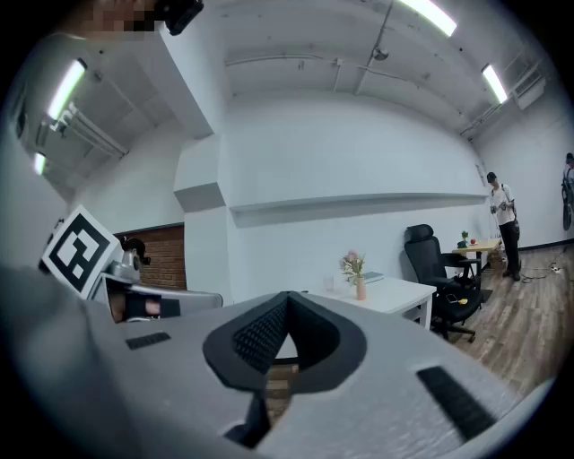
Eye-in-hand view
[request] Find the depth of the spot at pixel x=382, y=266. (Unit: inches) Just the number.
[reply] 44.2
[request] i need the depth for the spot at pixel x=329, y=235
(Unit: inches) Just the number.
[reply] 46.4
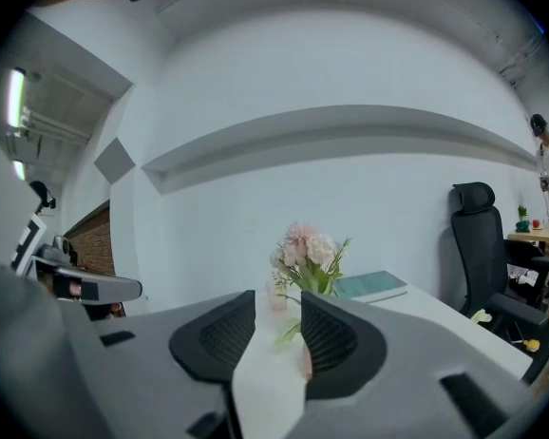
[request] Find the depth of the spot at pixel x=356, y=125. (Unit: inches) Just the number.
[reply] 22.8
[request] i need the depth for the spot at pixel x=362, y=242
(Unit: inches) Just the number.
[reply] 22.2
